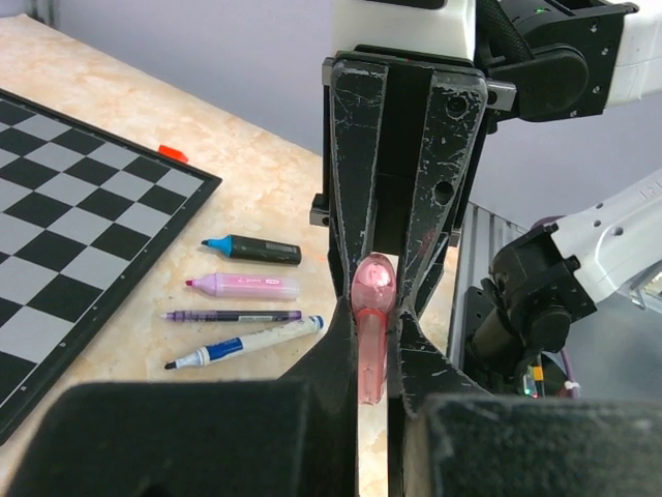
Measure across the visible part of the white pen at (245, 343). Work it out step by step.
Physical size ≈ 13.8 cm
Opposite edges: (164, 368), (323, 320)
Size in the image = sqrt((323 - 164)^2 + (368 - 320)^2) = 166 px
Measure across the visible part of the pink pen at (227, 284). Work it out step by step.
Physical size ≈ 10.3 cm
Opposite edges: (185, 283), (298, 288)
Size in the image = sqrt((298 - 185)^2 + (288 - 283)^2) = 113 px
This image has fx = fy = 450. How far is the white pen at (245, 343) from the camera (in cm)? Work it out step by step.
Distance = focal length * physical size / size in the image = 450 * 13.8 / 166 = 37.4 cm
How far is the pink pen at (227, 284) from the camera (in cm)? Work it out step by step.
Distance = focal length * physical size / size in the image = 450 * 10.3 / 113 = 41.0 cm
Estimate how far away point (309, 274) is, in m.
0.472
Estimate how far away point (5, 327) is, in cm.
29.6
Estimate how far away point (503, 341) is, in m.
0.428
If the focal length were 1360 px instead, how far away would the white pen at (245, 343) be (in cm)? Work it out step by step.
Distance = focal length * physical size / size in the image = 1360 * 13.8 / 166 = 113.1 cm
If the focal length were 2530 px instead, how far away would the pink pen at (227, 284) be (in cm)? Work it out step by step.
Distance = focal length * physical size / size in the image = 2530 * 10.3 / 113 = 230.6 cm
